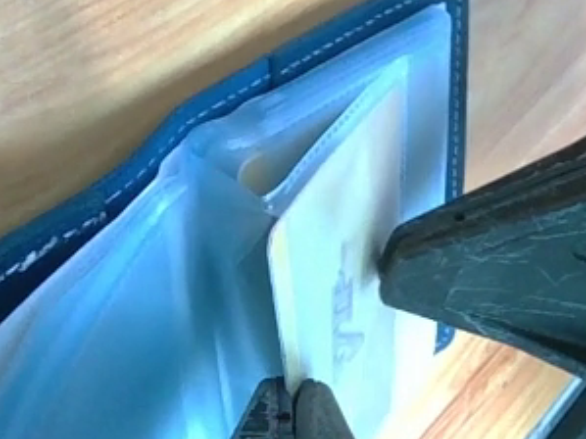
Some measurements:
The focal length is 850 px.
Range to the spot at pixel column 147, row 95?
13.5 centimetres
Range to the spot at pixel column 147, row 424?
15.0 centimetres
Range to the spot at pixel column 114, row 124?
13.2 centimetres
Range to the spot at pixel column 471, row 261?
15.5 centimetres
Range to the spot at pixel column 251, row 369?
15.0 centimetres
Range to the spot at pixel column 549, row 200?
15.0 centimetres
